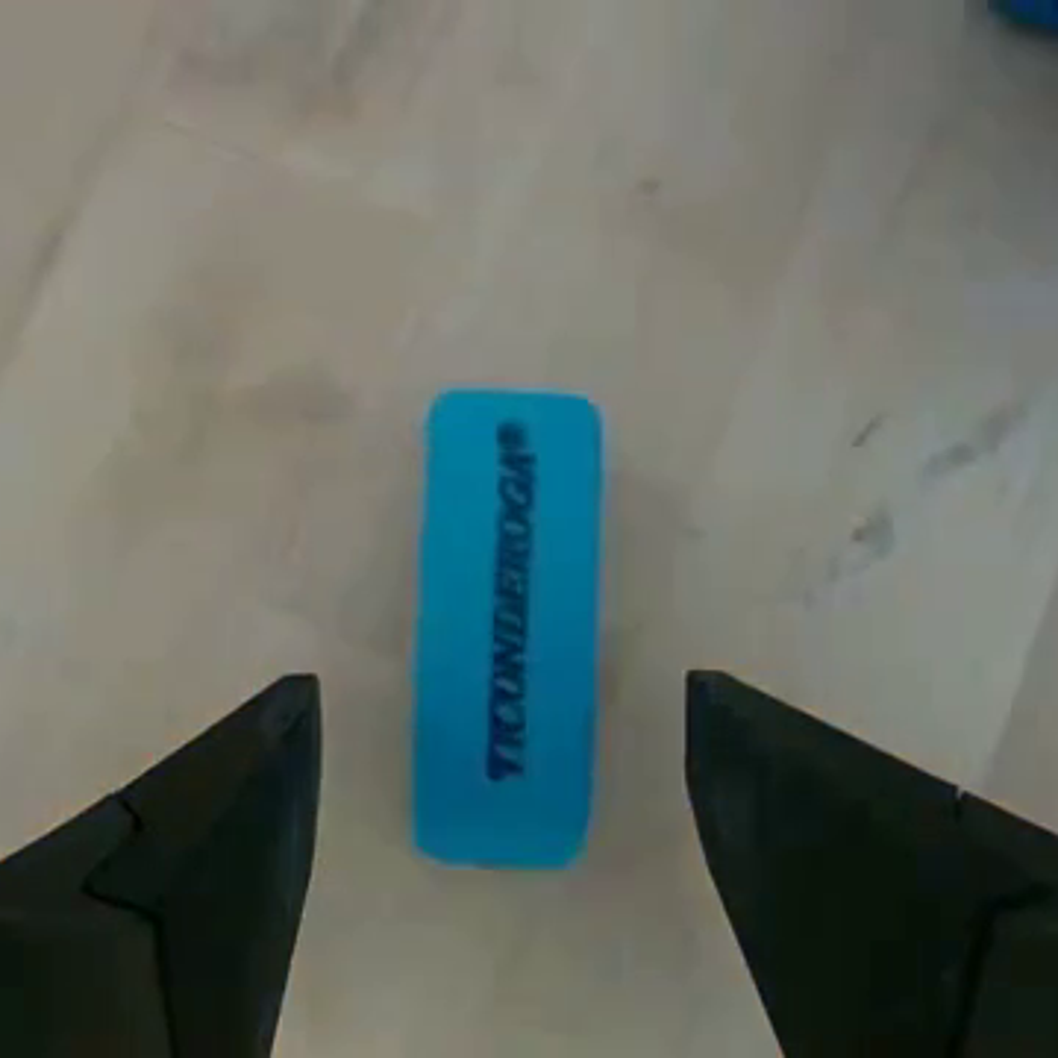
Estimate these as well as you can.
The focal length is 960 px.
> Let's figure out how wide the light-blue eraser at pixel (512, 442) is. (Unit: cm) Tell me briefly.
2.0 cm
> How far off is the light-blue eraser at pixel (512, 442) from whoever took this picture (cm)? Tell me briefly.
Somewhere near 11.3 cm.
> How long is the light-blue eraser at pixel (512, 442) from one end to the other (cm)? Tell me briefly.
Maybe 5.5 cm.
